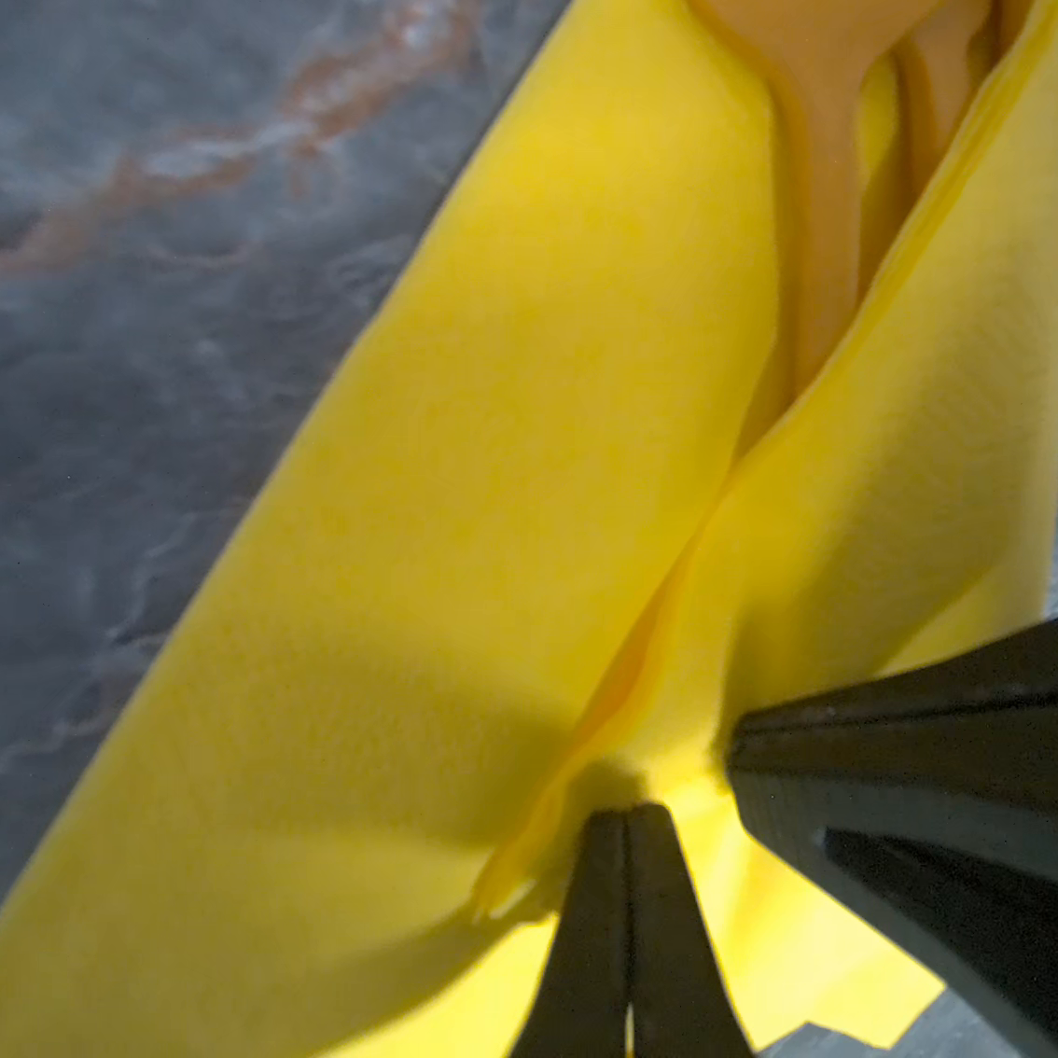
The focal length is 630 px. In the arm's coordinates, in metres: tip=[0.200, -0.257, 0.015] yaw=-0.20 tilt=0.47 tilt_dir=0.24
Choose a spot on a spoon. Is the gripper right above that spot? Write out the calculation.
Spoon: at (813, 6)
Where the gripper would land: (609, 852)
Error right in the picture ~ 0.022 m
Error up in the picture ~ 0.103 m
Picture right, in the arm's axes = (cos(yaw), sin(yaw)) = (cos(-0.20), sin(-0.20)) = (0.980, -0.199)
Picture up, in the arm's axes = (-sin(yaw), cos(yaw)) = (0.199, 0.980)
Move = error right * picture right + error up * picture up = 0.022 * (0.980, -0.199) + 0.103 * (0.199, 0.980) = (0.042, 0.097) m
New position = tip + move = (0.200, -0.257) + (0.042, 0.097) = (0.242, -0.160) m
Length of the move = sqrt(0.042**2 + 0.097**2) = 0.106 m
Lined up (within 0.02 m)? 0.106 >= 0.02, so no
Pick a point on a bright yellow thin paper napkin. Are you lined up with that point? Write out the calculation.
Bright yellow thin paper napkin: at (508, 468)
Where the gripper would land: (609, 852)
Error right in the picture ~ -0.012 m
Error up in the picture ~ 0.056 m
Picture right, in the arm's axes = (cos(yaw), sin(yaw)) = (cos(-0.20), sin(-0.20)) = (0.980, -0.199)
Picture up, in the arm's axes = (-sin(yaw), cos(yaw)) = (0.199, 0.980)
Move = error right * picture right + error up * picture up = -0.012 * (0.980, -0.199) + 0.056 * (0.199, 0.980) = (-0.001, 0.057) m
New position = tip + move = (0.200, -0.257) + (-0.001, 0.057) = (0.199, -0.200) m
Length of the move = sqrt((-0.001)**2 + 0.057**2) = 0.057 m
Lined up (within 0.02 m)? 0.057 >= 0.02, so no
